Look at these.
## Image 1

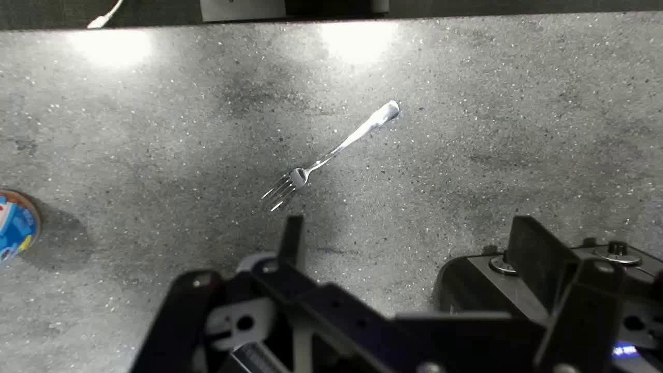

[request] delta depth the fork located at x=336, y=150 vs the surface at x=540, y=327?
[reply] 36.1 centimetres
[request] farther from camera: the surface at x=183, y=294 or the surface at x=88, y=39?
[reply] the surface at x=88, y=39
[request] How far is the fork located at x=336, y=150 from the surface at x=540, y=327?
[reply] 37.3 centimetres
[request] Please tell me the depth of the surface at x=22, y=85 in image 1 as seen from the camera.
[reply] 39.8 centimetres
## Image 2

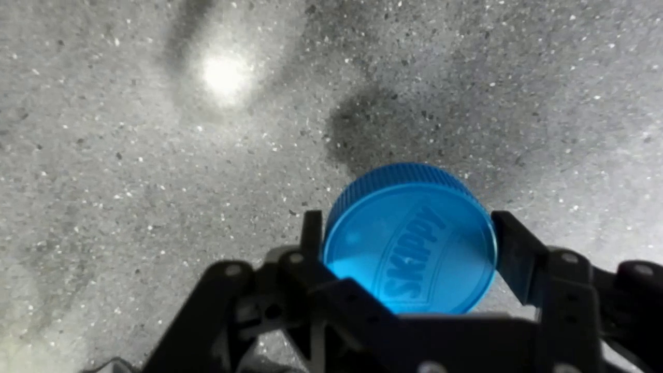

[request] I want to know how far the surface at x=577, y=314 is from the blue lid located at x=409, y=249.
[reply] 6.6 centimetres
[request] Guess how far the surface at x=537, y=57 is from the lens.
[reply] 19.3 centimetres
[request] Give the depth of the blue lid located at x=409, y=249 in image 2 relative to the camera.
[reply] 14.8 centimetres
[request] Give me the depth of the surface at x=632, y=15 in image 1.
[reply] 45.6 centimetres
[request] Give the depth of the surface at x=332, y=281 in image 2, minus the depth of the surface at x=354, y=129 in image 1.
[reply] -34.9 centimetres
